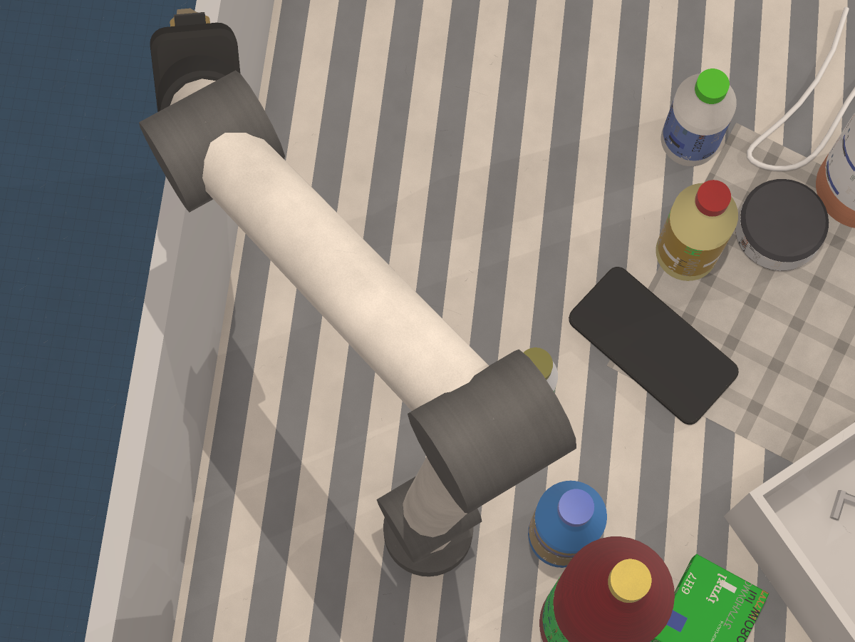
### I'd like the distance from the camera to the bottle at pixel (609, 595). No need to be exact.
The bottle at pixel (609, 595) sits about 120 centimeters away.

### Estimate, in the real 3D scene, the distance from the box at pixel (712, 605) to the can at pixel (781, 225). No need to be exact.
Best guess: 37 centimeters.

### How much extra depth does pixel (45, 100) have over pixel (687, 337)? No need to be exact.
By about 78 centimeters.

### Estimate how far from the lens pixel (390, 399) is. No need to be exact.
153 centimeters from the camera.

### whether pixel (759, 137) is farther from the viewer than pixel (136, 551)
Yes.

